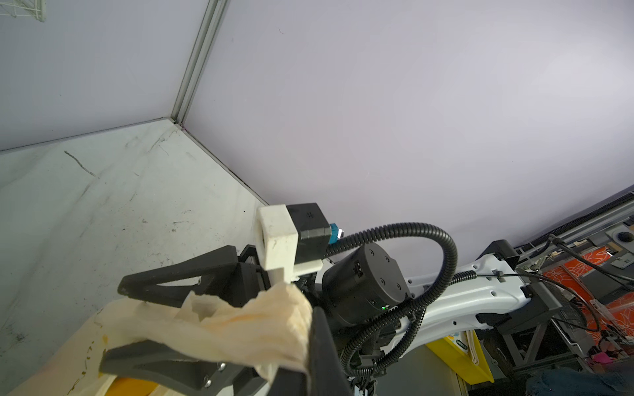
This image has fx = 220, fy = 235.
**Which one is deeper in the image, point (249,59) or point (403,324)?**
Point (249,59)

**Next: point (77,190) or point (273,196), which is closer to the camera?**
Point (77,190)

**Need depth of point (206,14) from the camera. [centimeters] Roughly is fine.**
56 cm

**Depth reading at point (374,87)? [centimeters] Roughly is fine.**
56 cm

